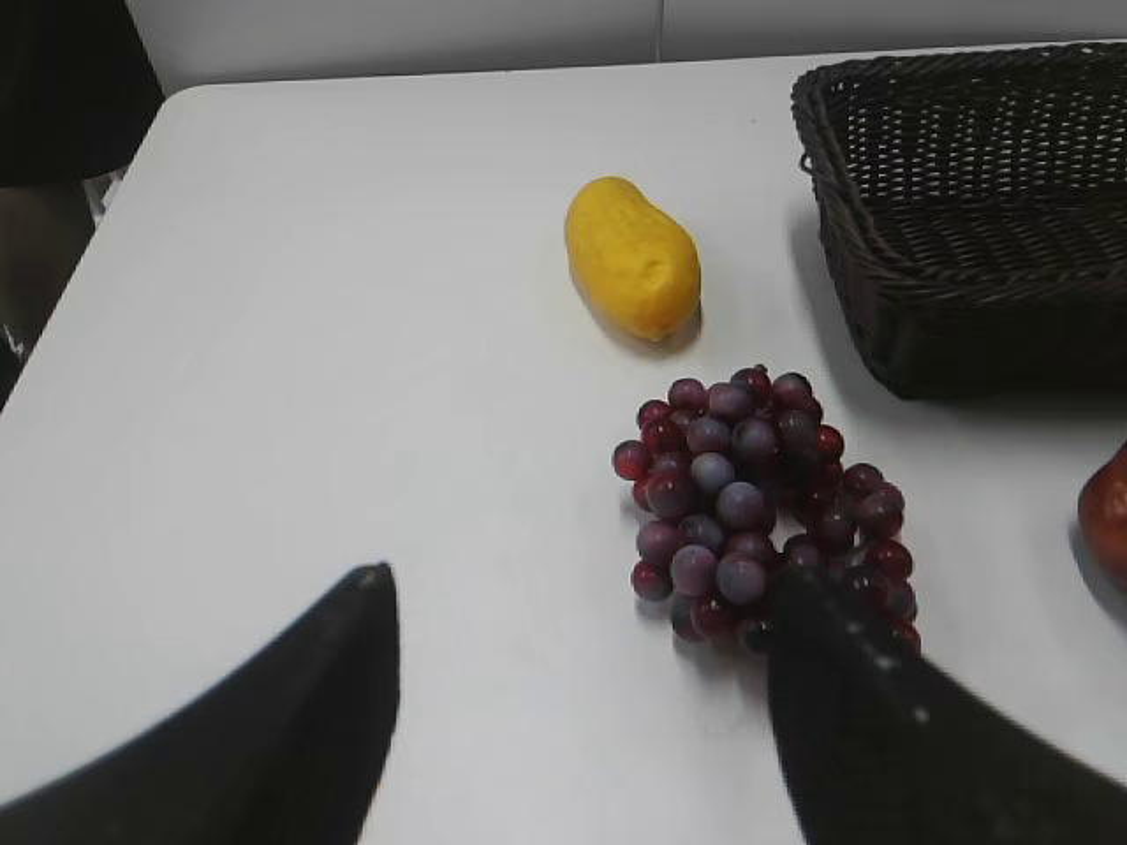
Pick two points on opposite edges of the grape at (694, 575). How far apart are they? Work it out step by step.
Physical size: about 1.8 cm
Edge pixels: (694, 546), (694, 595)
Apparent size = 595 - 546 = 49 px
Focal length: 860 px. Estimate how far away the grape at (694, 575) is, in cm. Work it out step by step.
Distance from the camera = focal length * physical size / apparent size = 860 * 1.8 / 49 = 31.6 cm
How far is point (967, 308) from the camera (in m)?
0.361
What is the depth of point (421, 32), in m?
0.689
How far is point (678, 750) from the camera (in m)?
0.326
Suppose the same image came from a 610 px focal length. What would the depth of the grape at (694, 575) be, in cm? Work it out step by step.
Distance from the camera = focal length * physical size / apparent size = 610 * 1.8 / 49 = 22.4 cm
